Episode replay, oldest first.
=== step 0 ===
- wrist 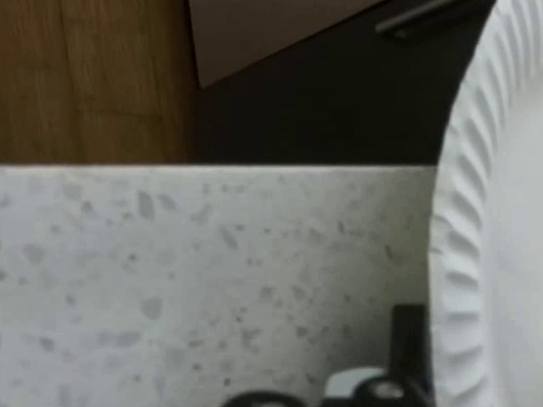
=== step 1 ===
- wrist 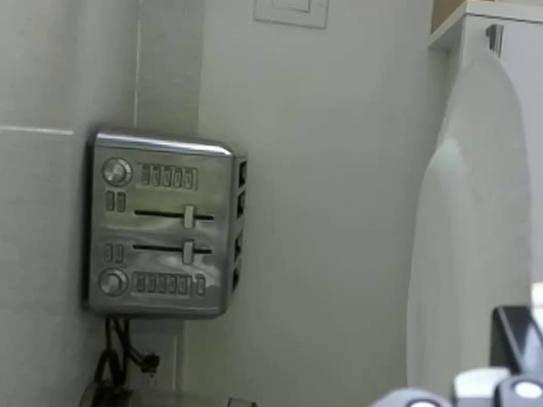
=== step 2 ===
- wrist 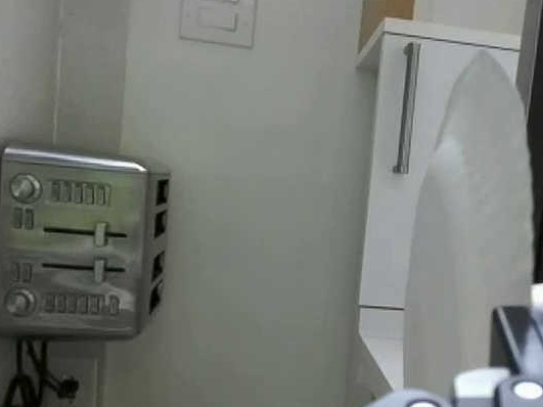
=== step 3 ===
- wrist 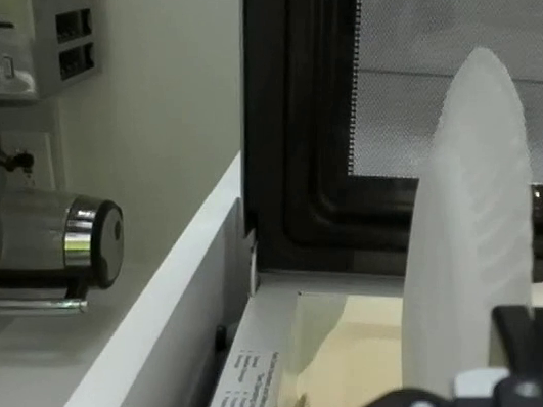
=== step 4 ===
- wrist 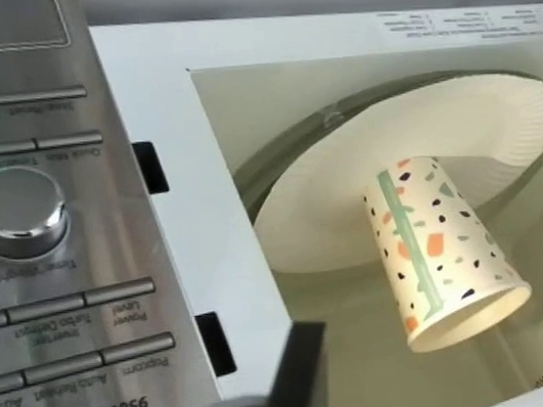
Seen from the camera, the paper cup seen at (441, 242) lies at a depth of 18 inches.
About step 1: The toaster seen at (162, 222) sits 41 inches from the camera.
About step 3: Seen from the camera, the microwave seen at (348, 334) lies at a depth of 19 inches.
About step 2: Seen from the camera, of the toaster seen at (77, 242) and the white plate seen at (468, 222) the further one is the toaster.
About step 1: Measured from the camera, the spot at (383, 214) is 52 inches away.
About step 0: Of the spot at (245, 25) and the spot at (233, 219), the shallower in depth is the spot at (233, 219).
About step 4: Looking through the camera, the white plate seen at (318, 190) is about 19 inches away.
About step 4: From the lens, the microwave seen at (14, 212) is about 10 inches away.
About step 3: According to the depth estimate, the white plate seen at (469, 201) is 7 inches from the camera.
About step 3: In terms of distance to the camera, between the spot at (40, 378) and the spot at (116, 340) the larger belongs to the spot at (40, 378).
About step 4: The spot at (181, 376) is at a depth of 10 inches.
